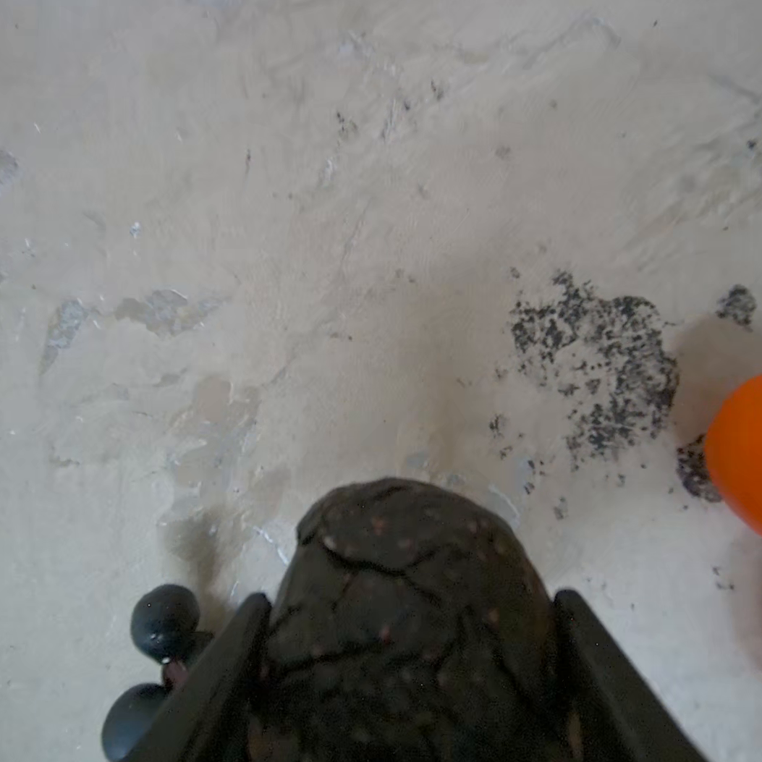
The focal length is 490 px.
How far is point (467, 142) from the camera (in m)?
0.173
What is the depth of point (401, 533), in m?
0.077
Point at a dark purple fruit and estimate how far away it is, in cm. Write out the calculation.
Pixel: (168, 608)
Edge pixels: (132, 612), (194, 632)
Size in the image = √((194 − 132)² + (632 − 612)²) = 65 px
Real size ≈ 1.8 cm
Depth = focal length × real size / size in the image = 490 × 1.8 / 65 = 13.6 cm
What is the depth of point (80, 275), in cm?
18.4
